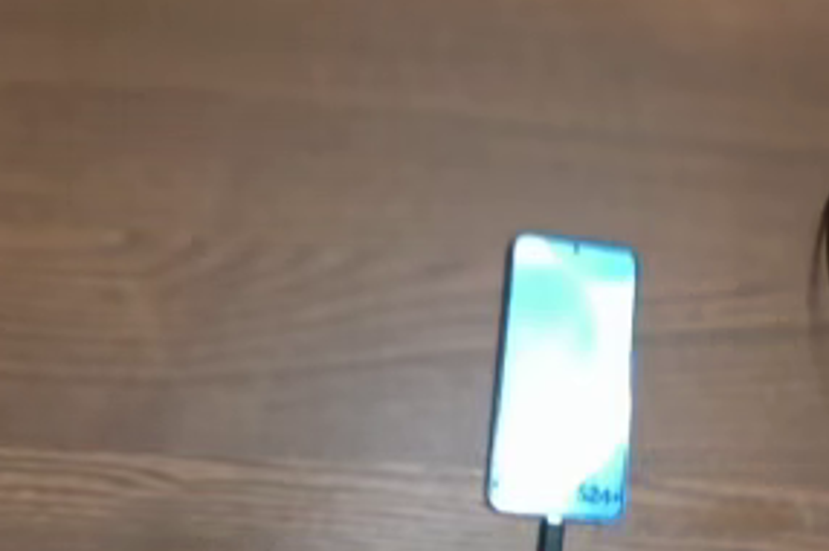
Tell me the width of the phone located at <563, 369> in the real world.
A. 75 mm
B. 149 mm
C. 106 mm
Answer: A
